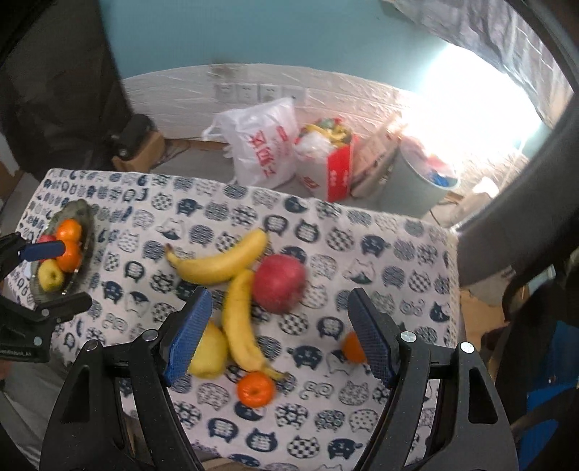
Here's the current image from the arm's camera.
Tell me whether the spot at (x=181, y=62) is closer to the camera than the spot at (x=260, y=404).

Nope.

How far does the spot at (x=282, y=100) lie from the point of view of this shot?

0.677 m.

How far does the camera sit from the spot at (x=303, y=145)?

0.615 m.

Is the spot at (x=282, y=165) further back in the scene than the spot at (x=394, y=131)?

Yep.

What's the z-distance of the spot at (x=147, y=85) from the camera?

0.685 m.

